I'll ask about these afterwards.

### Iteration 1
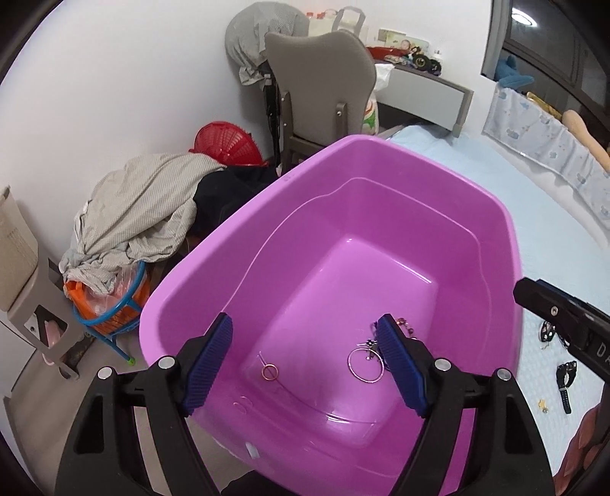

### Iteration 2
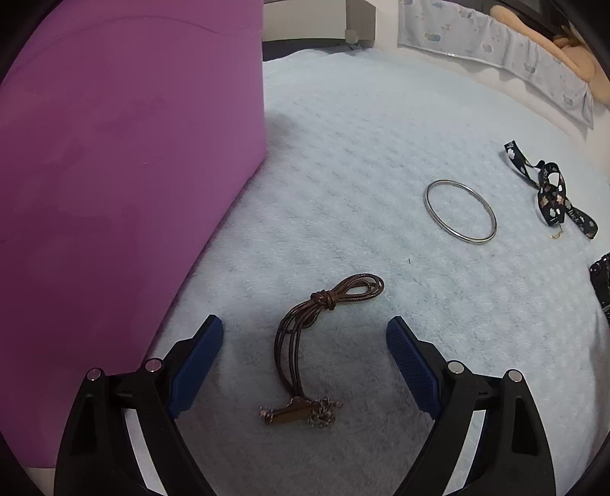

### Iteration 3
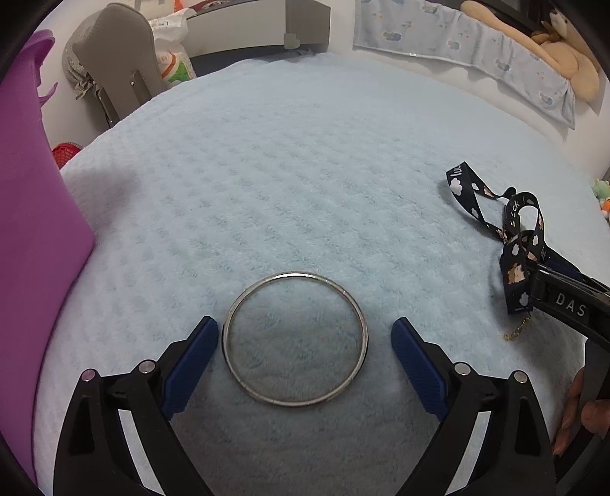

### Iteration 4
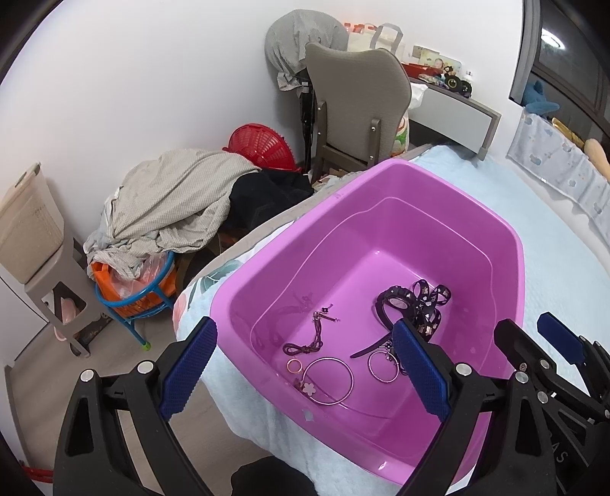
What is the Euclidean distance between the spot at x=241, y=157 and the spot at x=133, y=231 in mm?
around 488 millimetres
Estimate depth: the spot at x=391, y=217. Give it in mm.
around 385 millimetres
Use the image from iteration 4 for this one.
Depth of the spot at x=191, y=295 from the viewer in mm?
around 356 millimetres
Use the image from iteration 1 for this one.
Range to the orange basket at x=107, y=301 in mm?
around 496 millimetres
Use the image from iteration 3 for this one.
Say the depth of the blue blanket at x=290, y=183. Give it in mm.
around 172 millimetres
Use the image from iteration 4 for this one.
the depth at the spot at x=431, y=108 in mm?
around 740 millimetres
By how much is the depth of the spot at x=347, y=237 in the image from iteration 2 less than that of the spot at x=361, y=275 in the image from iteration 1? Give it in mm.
220 millimetres
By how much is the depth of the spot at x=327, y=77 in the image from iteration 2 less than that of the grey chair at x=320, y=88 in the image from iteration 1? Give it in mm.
285 millimetres
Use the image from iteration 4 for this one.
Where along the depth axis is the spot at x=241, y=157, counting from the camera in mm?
around 828 millimetres
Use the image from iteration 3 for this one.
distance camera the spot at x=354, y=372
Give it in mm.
around 98 millimetres
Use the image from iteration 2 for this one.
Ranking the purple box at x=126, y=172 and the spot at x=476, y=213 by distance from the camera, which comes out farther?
the spot at x=476, y=213
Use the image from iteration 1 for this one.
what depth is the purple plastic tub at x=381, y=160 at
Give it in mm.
around 299 millimetres
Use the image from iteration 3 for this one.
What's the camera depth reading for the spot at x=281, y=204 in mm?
around 159 millimetres
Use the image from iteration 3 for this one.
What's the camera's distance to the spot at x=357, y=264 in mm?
around 132 millimetres
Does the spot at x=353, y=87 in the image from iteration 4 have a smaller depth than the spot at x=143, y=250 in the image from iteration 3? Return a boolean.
false
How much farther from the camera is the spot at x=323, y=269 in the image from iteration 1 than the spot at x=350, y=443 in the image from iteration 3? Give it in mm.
291 millimetres
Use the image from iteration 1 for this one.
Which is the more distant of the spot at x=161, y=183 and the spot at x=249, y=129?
the spot at x=249, y=129
